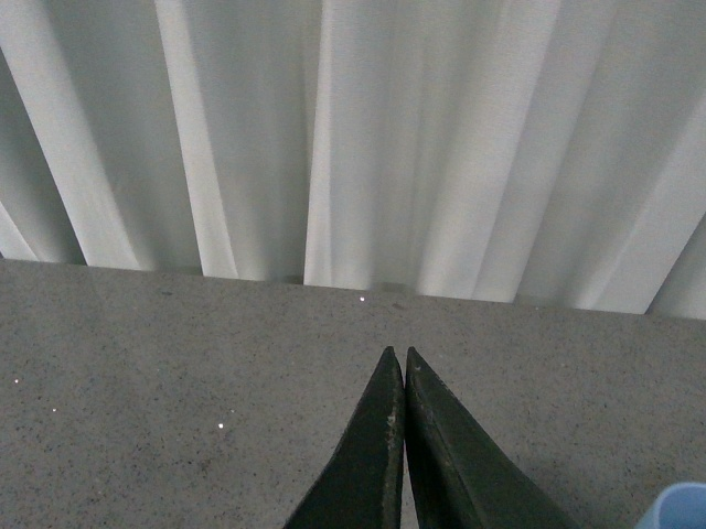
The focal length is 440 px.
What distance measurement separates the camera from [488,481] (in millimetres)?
62

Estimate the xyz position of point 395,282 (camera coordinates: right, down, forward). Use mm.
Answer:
(57, 15, 585)

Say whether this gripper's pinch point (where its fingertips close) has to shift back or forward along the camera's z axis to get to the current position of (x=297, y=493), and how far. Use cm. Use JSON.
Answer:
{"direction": "forward", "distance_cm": 24.2}

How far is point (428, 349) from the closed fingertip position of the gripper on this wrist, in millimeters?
391

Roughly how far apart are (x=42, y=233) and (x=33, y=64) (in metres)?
0.23

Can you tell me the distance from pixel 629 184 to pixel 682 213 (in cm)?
6.0

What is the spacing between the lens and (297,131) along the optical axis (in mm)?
481

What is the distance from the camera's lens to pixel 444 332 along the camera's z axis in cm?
50.4

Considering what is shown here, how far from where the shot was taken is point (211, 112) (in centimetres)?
42.0

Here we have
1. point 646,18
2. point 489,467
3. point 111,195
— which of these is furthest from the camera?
point 111,195

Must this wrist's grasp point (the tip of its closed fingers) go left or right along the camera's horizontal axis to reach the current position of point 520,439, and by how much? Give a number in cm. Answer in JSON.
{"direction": "right", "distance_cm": 14.1}

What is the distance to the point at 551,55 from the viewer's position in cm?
37.3

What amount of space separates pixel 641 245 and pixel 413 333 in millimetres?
266

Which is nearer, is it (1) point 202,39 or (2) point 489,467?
(2) point 489,467

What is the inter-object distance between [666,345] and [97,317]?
651 millimetres

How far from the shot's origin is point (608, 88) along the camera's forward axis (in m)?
0.41

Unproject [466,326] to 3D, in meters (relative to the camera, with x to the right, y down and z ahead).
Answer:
(0.133, 0.065, 0.515)

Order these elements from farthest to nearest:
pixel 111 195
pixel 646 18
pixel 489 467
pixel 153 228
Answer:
1. pixel 153 228
2. pixel 111 195
3. pixel 646 18
4. pixel 489 467

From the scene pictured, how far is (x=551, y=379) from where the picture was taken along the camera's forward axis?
45.0 centimetres

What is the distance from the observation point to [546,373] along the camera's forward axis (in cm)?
45.7

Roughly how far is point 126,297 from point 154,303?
41 mm

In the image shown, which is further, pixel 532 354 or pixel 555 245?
pixel 555 245

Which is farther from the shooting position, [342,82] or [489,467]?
[342,82]

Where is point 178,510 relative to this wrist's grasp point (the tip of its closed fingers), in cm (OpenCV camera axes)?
(-14.0, 15.9, 22.6)

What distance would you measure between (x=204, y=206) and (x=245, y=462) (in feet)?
0.92

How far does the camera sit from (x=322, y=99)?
40.4 centimetres

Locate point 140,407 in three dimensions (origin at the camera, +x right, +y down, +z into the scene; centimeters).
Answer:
(-19.5, 12.6, 40.3)
